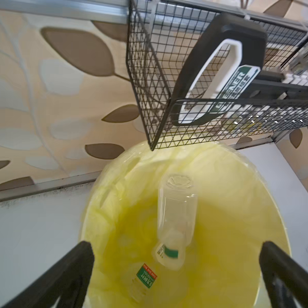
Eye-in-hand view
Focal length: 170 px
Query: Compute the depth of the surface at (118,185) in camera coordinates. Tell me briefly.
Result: Roughly 0.27 m.
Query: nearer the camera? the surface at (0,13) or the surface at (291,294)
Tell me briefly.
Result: The surface at (291,294), it seems.
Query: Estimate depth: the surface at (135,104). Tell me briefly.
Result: Maybe 0.38 m.
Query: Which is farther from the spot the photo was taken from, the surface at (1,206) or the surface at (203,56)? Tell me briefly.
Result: Probably the surface at (1,206).
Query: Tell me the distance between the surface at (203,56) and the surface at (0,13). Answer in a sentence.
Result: They're about 0.23 m apart.
